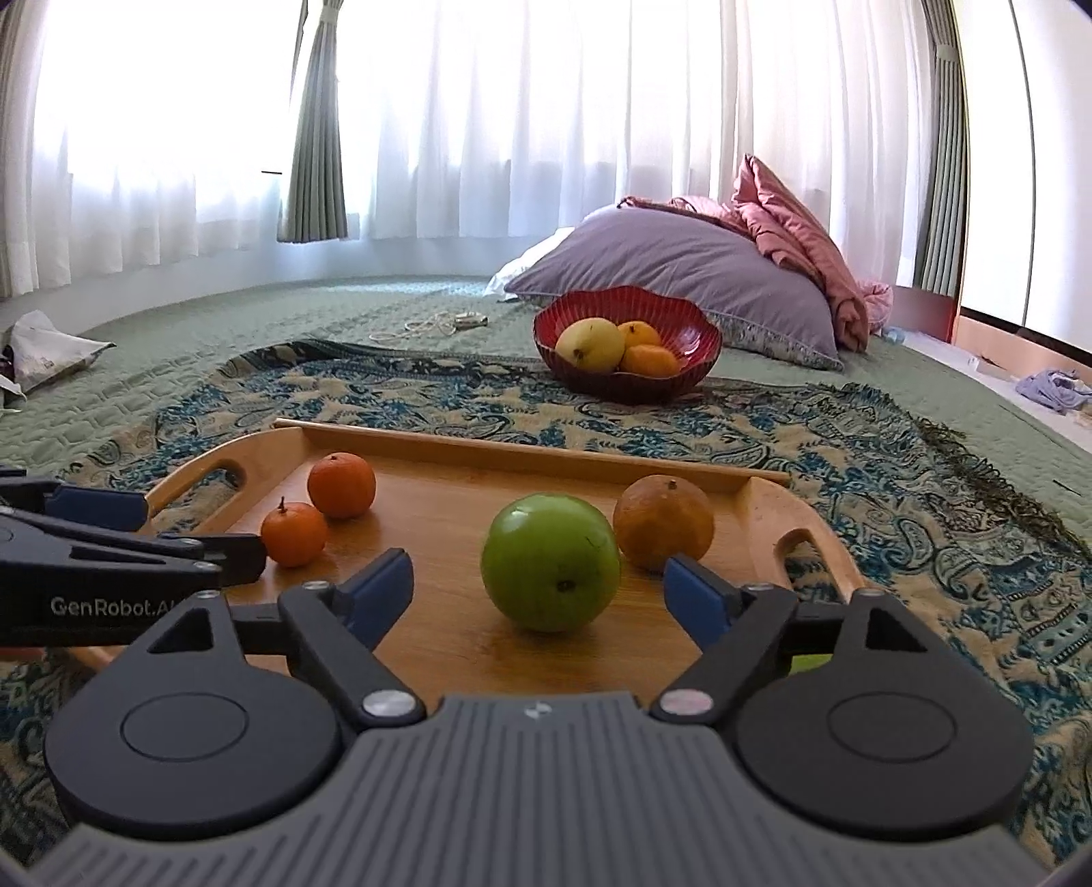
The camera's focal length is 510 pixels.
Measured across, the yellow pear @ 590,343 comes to 69 mm.
